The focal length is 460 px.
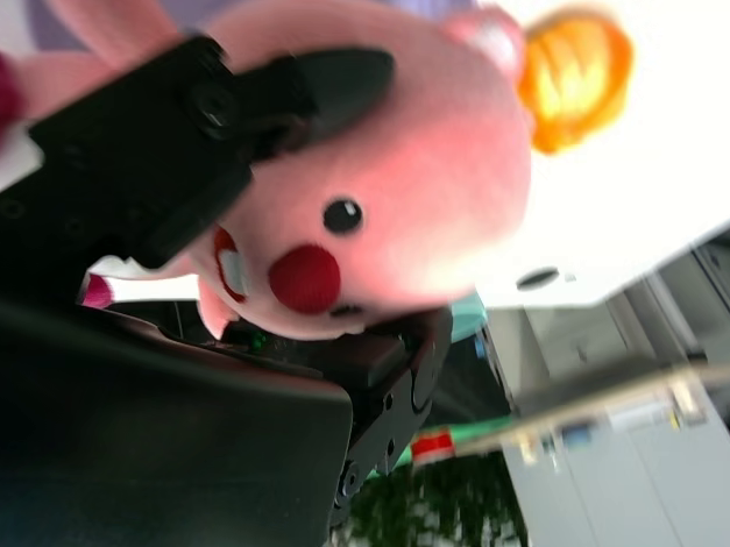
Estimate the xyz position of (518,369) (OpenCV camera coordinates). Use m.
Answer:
(0.720, 0.451, 2.144)

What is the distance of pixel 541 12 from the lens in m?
0.25

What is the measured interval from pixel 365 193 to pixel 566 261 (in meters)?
0.53

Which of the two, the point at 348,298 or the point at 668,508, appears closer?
the point at 348,298

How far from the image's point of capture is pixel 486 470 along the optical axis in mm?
4753

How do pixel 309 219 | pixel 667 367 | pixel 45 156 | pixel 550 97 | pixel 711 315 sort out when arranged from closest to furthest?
pixel 45 156
pixel 309 219
pixel 550 97
pixel 667 367
pixel 711 315

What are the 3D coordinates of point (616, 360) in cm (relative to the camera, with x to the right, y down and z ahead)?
(98.7, 34.1, 178.3)

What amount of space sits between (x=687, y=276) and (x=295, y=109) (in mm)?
2519

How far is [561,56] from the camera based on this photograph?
0.25 metres

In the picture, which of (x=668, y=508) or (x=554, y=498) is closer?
(x=668, y=508)

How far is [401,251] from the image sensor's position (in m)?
0.11

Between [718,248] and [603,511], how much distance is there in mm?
1391

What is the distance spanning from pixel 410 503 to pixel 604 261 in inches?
169.23

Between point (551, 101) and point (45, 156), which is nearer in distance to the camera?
point (45, 156)

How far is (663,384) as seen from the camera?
5.468ft

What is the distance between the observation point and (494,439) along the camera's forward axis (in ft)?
7.35

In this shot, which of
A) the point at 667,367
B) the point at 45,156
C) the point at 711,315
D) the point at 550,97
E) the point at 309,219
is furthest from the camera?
the point at 711,315

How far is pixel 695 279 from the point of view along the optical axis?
6.878 feet

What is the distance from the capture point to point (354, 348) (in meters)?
0.11

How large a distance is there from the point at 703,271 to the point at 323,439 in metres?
2.57

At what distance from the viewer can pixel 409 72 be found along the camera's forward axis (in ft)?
0.34

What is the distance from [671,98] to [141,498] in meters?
0.41

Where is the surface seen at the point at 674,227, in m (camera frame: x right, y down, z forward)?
(0.376, -0.056, 0.551)
